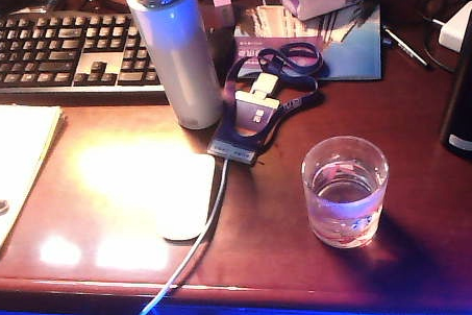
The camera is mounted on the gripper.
**Question:** Width across the cup, please. Answer in inches. Answer in JSON.
**Answer:** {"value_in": 2.9}

**Question:** How long do you think the cup is? Answer in inches. Answer in JSON.
**Answer:** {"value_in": 4.5}

**Question:** Please tell me the depth of the cup as seen from the camera. Answer in inches. Answer in JSON.
**Answer:** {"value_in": 18.4}

